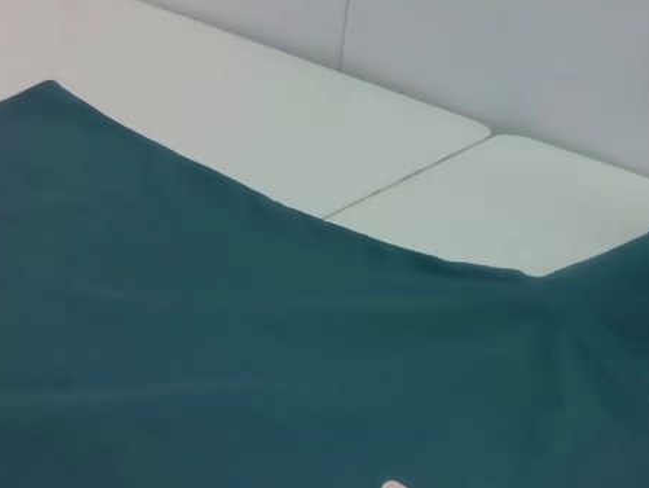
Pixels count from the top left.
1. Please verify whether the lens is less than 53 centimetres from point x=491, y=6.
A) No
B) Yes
A)
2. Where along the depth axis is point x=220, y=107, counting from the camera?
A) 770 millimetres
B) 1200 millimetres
A)
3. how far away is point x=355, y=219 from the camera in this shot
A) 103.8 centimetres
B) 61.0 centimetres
B)
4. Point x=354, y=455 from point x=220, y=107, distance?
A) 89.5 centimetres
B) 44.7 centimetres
B)
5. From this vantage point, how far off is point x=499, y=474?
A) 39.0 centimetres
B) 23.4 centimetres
A)
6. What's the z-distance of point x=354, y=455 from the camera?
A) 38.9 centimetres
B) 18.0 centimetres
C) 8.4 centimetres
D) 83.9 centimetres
A)
